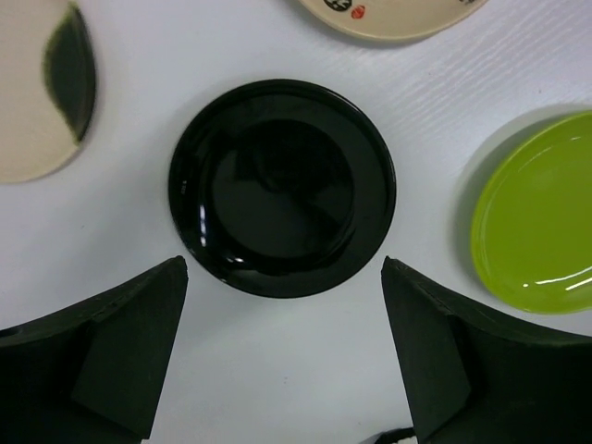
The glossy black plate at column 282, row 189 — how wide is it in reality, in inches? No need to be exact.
I'd say 6 inches.
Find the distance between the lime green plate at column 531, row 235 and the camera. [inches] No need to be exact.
The camera is 10 inches from the lime green plate at column 531, row 235.
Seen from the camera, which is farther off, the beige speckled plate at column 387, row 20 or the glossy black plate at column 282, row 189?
The glossy black plate is further.
